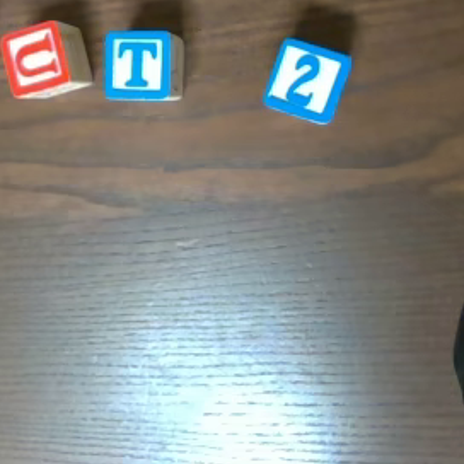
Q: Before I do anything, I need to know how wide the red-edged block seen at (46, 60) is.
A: 4.0 cm.
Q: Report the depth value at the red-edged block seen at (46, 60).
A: 25.7 cm.
